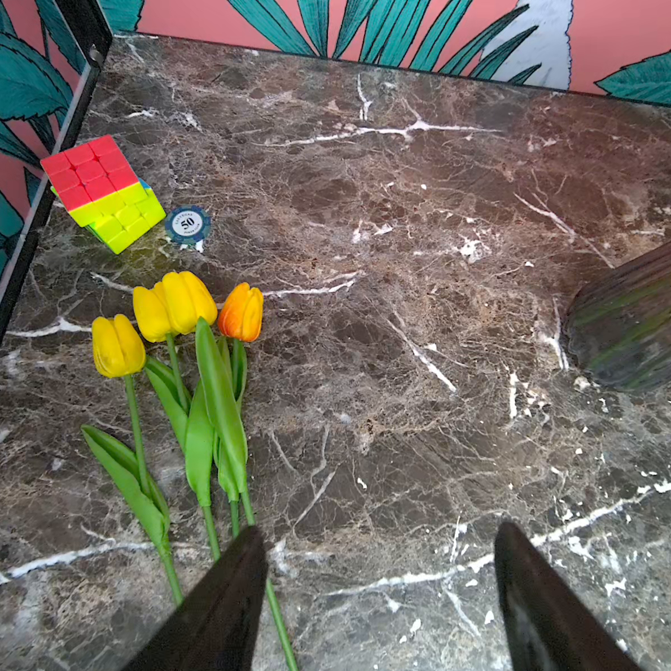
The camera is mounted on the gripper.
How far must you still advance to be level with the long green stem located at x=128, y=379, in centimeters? 18.4
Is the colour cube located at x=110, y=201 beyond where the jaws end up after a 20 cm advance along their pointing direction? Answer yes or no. yes
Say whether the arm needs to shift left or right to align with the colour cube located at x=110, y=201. left
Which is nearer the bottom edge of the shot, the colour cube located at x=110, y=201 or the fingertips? the fingertips
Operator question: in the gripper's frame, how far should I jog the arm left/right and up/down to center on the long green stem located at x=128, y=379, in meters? left: 0.192, then down: 0.078
